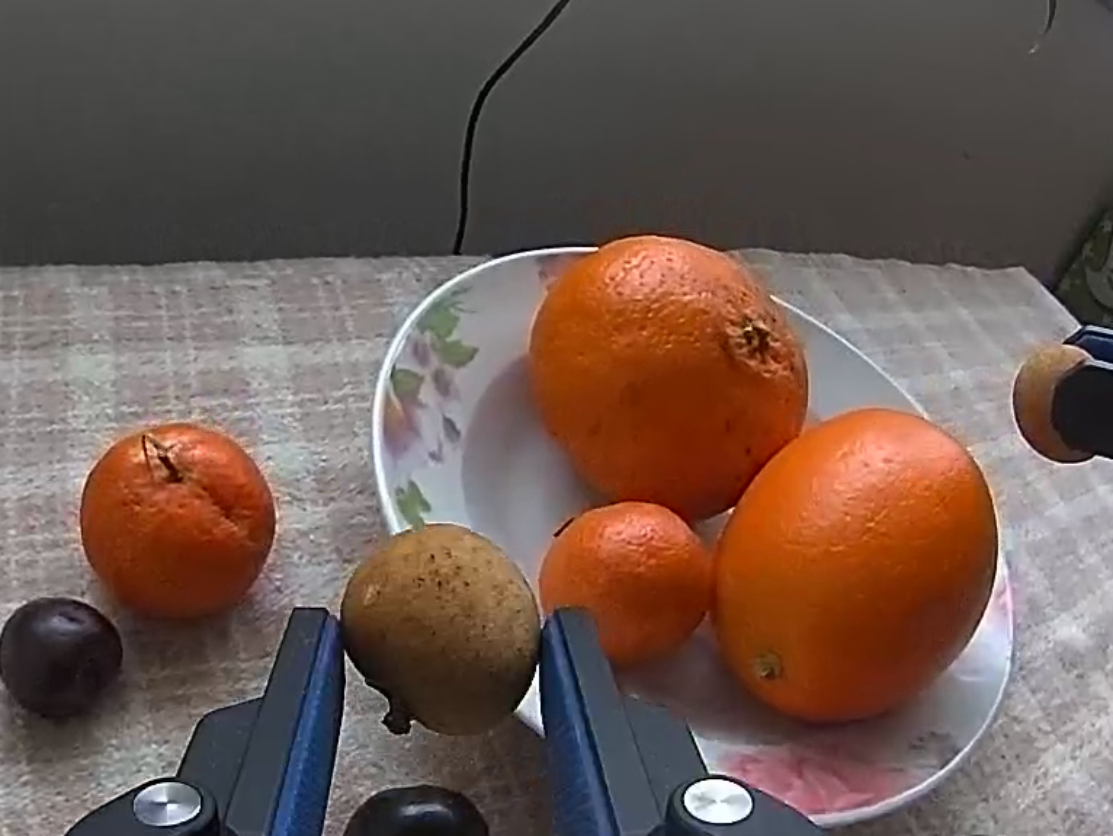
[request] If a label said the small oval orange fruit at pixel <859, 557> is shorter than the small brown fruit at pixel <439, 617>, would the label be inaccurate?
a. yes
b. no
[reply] a
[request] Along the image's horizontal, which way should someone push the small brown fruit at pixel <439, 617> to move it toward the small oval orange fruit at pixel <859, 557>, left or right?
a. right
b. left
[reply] a
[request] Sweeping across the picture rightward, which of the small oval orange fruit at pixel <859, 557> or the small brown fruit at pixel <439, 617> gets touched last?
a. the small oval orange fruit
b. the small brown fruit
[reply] a
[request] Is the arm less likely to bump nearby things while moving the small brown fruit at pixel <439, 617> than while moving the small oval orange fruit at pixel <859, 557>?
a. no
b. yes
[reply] b
